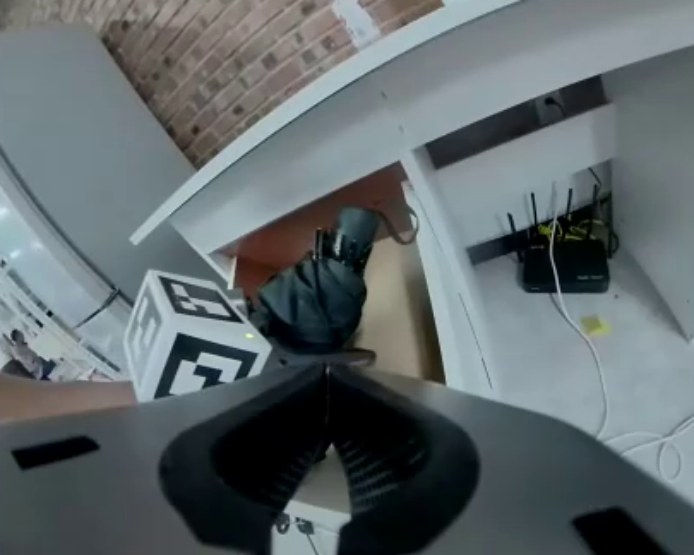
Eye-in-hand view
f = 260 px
Q1. Give me the depth of the black router @ 568,261. Use inches. Leave out the unit.
A1. 25.5

Q2. I want to know how far the point at 382,305 is from the camera. Use inches. Leave out the unit.
A2. 13.2

Q3. how far is the point at 307,165 from the black router @ 568,261 in real life
Use inches. Leave out the unit.
A3. 32.0

Q4. depth of the point at 566,202
Use inches. Leave out the unit.
A4. 25.7

Q5. How distant is the point at 566,202 from the point at 276,168? Use inches. Leave out the unit.
A5. 34.2

Q6. I'd like the distance from the camera to the point at 96,244. Use inches. Leave out the unit.
A6. 17.2

Q7. What's the camera depth reading for the point at 276,168? Use inches. Leave out the unit.
A7. 8.9

Q8. Tell me which of the point at 307,165 and the point at 120,160 is more distant from the lens.
A8. point at 120,160

